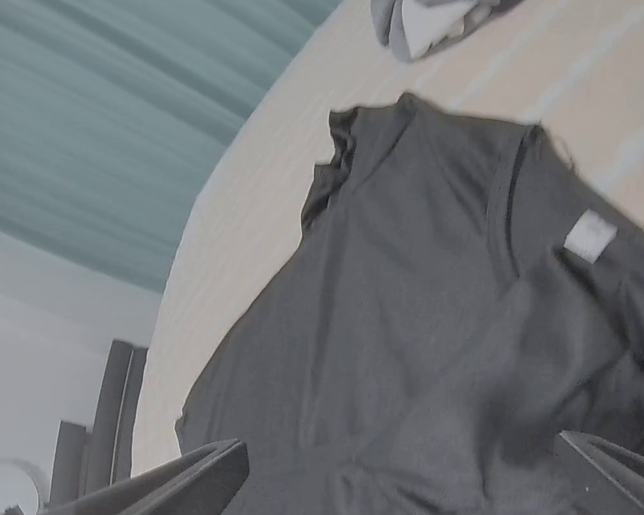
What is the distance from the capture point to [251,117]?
136.7cm

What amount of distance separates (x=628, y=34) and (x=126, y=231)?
8.379 ft

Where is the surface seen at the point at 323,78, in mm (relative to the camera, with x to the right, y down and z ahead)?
(-8, -370, 660)

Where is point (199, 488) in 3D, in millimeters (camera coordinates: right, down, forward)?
(-33, 56, 73)

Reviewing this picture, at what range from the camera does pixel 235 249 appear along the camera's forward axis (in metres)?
0.647

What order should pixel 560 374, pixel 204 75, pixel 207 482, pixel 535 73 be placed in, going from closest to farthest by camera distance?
pixel 207 482 → pixel 560 374 → pixel 535 73 → pixel 204 75

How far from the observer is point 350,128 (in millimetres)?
399

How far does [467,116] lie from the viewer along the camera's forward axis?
22.8cm

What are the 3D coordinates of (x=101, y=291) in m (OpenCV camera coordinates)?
(-1.691, 0.239, 2.395)

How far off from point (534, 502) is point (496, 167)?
183 millimetres

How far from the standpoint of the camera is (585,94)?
156 millimetres

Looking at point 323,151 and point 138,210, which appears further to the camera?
point 138,210

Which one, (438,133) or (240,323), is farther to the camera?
(240,323)

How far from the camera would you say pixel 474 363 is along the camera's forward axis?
0.447 feet

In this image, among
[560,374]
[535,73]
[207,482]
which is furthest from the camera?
[535,73]

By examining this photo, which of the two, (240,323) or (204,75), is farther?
(204,75)

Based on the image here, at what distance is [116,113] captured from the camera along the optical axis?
1594 mm

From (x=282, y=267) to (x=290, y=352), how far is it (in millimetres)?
121

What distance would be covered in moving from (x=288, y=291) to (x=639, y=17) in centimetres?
39.2

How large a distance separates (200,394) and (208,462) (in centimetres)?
47.7

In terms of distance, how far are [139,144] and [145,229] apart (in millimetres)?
649

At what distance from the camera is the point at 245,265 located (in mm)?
555

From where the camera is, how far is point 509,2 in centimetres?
24.4
